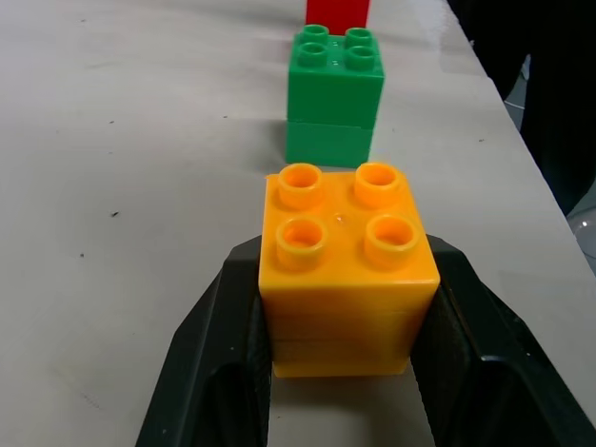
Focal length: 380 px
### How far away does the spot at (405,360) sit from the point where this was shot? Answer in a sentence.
From the viewpoint of this photo, the spot at (405,360) is 86 mm away.

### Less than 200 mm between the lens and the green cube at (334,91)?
yes

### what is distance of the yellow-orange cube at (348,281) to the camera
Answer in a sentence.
The yellow-orange cube at (348,281) is at a depth of 65 mm.

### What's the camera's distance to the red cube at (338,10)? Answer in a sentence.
The photo places the red cube at (338,10) at a depth of 175 mm.

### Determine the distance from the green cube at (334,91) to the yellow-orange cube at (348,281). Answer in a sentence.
A string stretched from the green cube at (334,91) to the yellow-orange cube at (348,281) would measure 74 mm.

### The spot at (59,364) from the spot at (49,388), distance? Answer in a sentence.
Measured in 3D, the distance from the spot at (59,364) to the spot at (49,388) is 5 mm.

